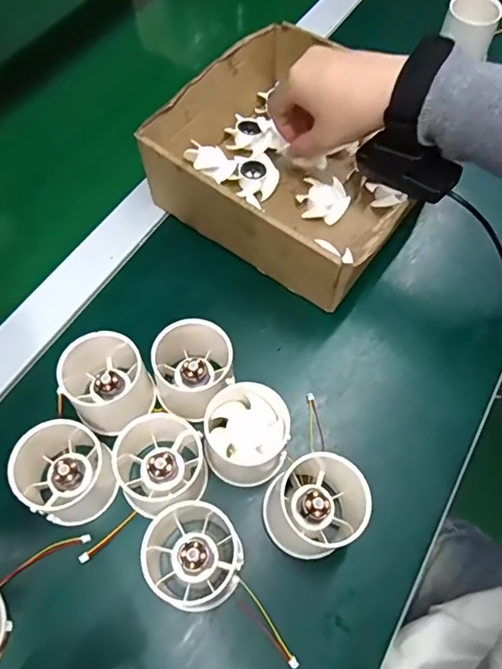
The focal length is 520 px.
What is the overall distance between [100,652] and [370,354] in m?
0.260

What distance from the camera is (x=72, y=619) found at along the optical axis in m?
0.304

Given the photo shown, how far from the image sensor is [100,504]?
33.4 cm

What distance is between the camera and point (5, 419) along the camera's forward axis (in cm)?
35.0

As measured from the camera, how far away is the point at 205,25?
129.1 cm

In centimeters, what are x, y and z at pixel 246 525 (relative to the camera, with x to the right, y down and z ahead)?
(-0.3, 12.1, 32.8)

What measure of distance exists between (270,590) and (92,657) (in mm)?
109

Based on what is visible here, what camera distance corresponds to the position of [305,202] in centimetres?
44.7

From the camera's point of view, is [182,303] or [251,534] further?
[182,303]

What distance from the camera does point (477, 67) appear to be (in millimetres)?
312

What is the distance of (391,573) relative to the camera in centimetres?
32.0

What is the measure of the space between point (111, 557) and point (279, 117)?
0.341 m

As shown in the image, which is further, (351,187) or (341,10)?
(341,10)

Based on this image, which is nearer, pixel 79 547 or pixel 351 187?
pixel 79 547

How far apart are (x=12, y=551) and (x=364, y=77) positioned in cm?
37.7

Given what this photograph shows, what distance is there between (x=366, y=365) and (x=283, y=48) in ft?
0.992

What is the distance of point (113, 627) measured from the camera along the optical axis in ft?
0.994

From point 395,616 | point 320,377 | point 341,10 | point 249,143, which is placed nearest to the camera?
point 395,616

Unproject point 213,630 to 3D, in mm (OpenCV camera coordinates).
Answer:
(-22, 175, 305)

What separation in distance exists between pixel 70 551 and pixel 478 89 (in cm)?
37.3

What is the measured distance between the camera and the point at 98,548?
0.318 m

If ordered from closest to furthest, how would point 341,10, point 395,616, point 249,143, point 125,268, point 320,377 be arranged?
point 395,616, point 320,377, point 125,268, point 249,143, point 341,10

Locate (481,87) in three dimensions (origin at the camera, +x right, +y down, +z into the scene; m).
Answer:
(0.137, -0.147, 0.308)
